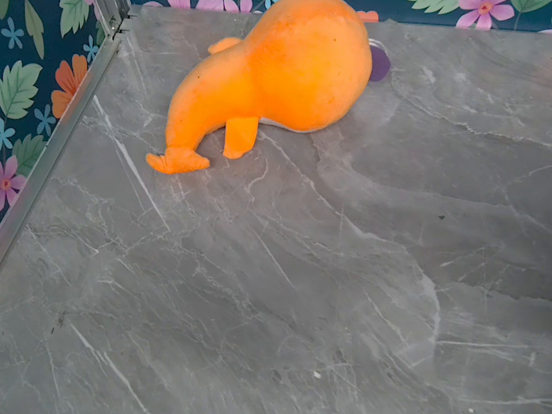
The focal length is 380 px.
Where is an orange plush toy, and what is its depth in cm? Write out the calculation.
Location: (288, 77)
Opposite edges: (151, 166), (362, 23)
Size in the image = √((362 − 151)² + (166 − 23)²) = 255 px
Physical size ≈ 22.5 cm
Distance from the camera = focal length × physical size ÷ size in the image = 380 × 22.5 ÷ 255 = 33.5 cm
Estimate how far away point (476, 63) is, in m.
0.411
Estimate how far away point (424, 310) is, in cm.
30.0
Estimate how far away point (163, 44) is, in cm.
47.8
